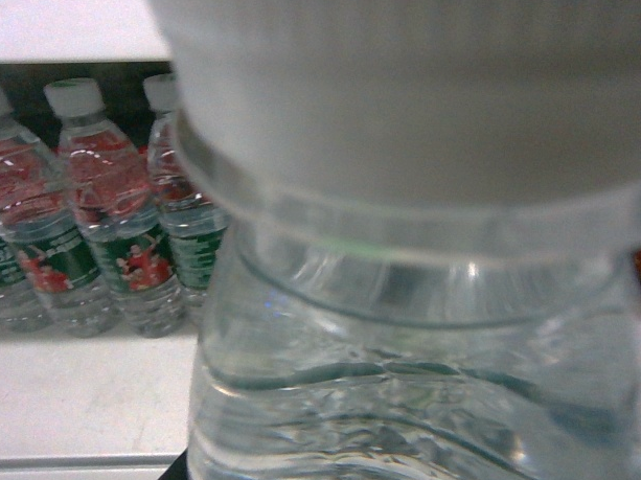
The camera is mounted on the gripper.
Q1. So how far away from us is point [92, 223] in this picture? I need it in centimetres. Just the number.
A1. 31.7

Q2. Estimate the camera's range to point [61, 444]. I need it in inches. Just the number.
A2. 12.2

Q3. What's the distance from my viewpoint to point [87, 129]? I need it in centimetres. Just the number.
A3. 29.7

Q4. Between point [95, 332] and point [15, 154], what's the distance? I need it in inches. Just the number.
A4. 6.9

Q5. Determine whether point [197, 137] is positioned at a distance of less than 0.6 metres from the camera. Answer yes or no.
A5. Yes.

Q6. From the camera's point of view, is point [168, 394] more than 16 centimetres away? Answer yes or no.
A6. Yes.

